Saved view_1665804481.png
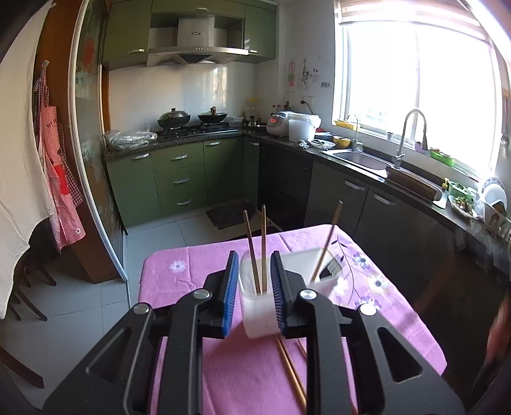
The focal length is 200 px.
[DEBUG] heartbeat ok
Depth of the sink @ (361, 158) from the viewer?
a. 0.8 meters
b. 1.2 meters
b
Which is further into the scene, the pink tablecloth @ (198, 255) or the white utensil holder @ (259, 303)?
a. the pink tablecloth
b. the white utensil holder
a
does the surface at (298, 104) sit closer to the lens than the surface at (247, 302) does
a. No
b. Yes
a
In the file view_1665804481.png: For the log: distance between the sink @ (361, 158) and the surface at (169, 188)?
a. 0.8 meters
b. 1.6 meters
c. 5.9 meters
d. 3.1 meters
b
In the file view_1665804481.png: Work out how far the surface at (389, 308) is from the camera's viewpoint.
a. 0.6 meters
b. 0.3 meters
b
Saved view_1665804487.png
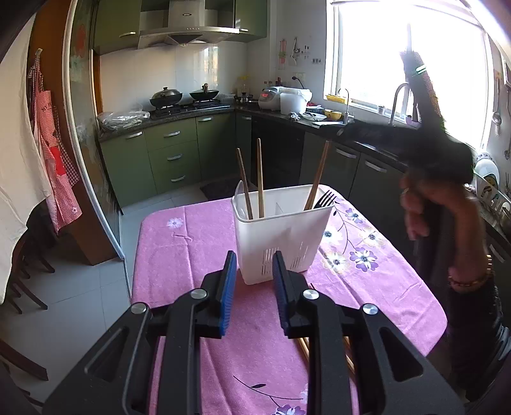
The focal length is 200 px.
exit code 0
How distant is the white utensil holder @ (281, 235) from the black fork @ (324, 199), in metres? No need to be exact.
0.1 meters
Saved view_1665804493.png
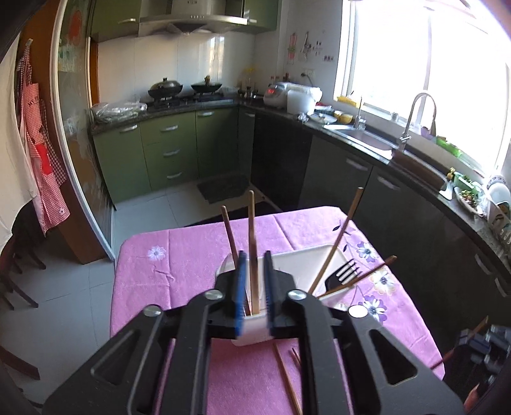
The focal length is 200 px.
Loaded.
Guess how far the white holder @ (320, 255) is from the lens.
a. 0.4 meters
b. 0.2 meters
b
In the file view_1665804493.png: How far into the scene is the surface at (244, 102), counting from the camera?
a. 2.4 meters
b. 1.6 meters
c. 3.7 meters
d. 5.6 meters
b
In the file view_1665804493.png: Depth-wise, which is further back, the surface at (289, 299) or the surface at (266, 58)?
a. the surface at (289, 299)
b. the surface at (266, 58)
b
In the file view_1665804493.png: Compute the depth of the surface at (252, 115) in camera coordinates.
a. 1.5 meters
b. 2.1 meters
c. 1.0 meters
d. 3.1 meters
a
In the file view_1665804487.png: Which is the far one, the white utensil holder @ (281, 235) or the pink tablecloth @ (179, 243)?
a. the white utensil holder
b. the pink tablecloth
b
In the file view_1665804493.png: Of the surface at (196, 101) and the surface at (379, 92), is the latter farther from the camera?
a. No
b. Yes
a
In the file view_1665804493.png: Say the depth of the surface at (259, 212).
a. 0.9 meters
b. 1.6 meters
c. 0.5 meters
b
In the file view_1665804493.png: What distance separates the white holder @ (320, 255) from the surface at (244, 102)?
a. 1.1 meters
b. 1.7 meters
b
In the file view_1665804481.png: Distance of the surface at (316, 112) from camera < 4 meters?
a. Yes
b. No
a
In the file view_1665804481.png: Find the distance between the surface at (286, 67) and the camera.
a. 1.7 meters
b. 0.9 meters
a
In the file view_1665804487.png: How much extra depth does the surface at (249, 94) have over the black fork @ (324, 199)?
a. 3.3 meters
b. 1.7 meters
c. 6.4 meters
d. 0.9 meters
b
